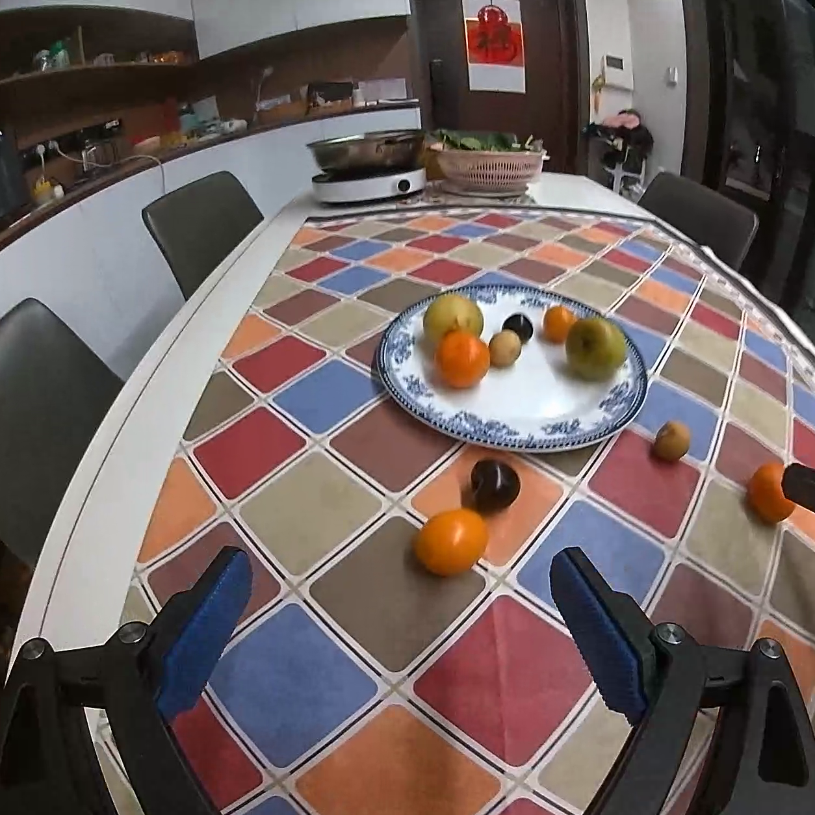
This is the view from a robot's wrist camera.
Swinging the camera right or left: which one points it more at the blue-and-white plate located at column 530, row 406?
Right.
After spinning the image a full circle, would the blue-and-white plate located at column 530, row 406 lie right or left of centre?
Right.
